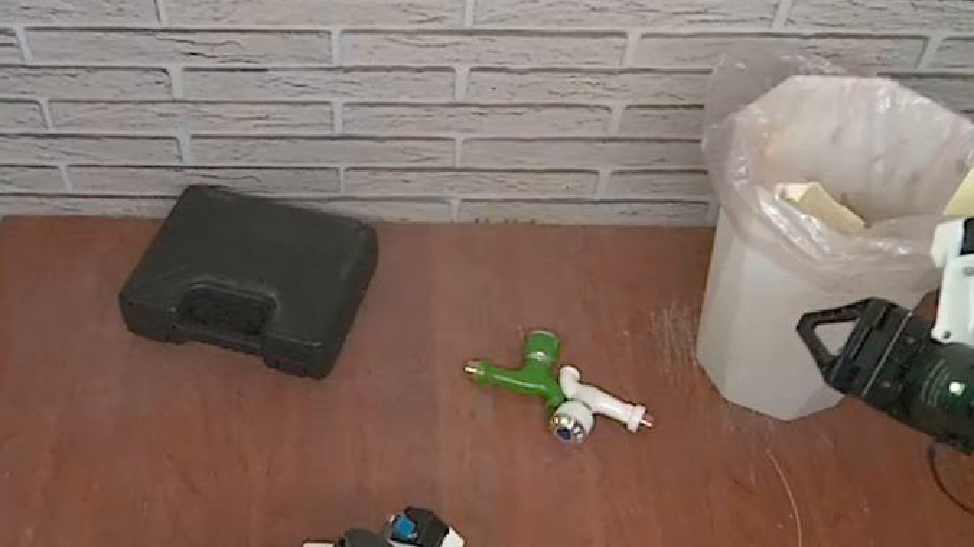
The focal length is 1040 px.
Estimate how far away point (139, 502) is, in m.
0.996
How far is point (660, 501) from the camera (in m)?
1.009
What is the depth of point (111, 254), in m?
1.228
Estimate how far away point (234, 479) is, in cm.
101.4
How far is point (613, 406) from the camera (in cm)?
104.7
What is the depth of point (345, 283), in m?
1.098
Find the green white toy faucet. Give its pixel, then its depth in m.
(543, 370), 1.078 m
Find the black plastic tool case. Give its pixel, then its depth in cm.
(284, 283), 108.9 cm
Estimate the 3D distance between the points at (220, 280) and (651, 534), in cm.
50.1
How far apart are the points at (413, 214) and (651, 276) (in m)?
0.290
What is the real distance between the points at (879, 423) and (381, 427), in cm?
50.2
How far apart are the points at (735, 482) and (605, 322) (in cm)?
23.2
